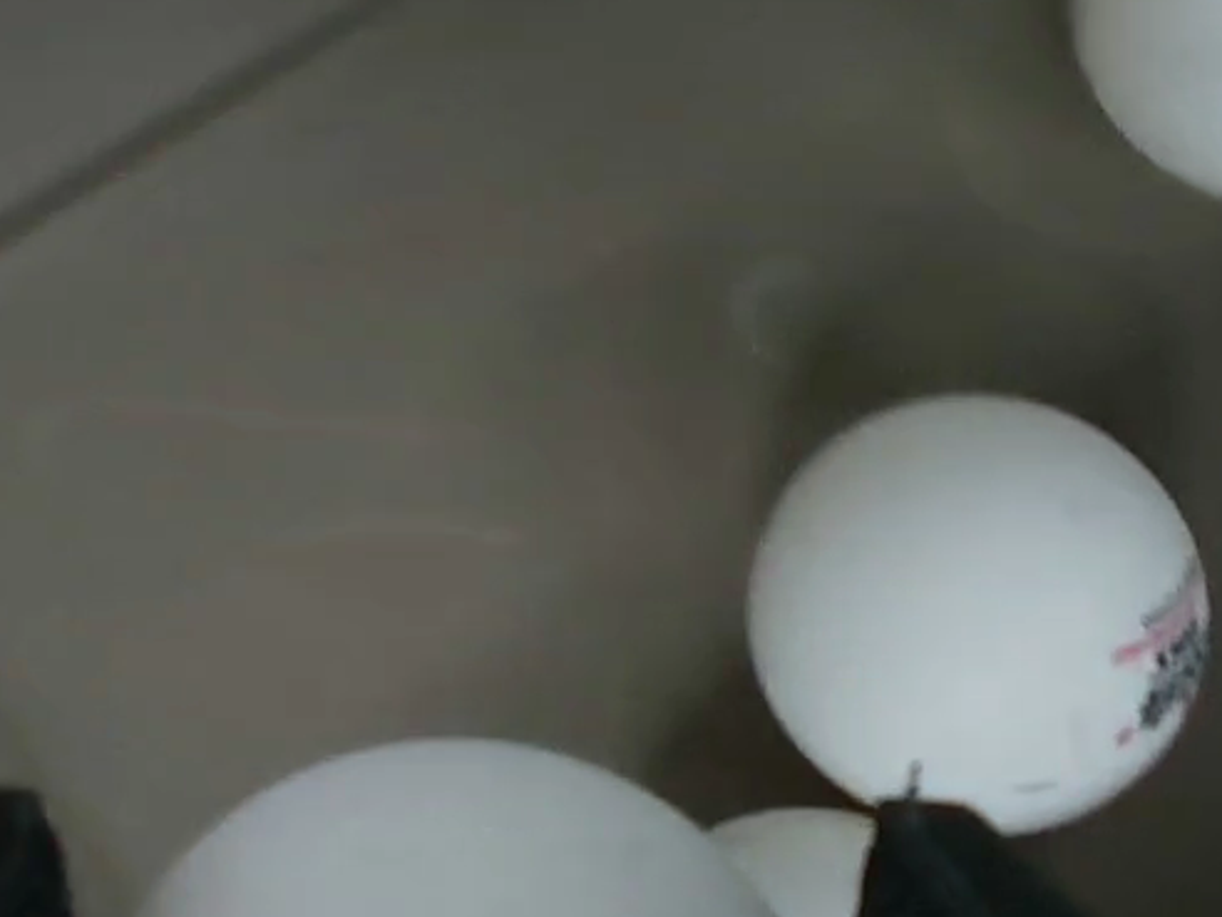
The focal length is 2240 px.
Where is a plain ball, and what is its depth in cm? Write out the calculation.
Pixel: (972, 587)
Edge pixels: (755, 560), (1204, 656)
Size in pixels = sqrt((1204 - 755)**2 + (656 - 560)**2) = 459 px
True size ~ 4.2 cm
Depth = focal length * true size / size in pixels = 2240 * 4.2 / 459 = 20.5 cm
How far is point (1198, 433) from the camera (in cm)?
24.1
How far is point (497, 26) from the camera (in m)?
0.24
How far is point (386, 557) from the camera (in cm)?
23.3
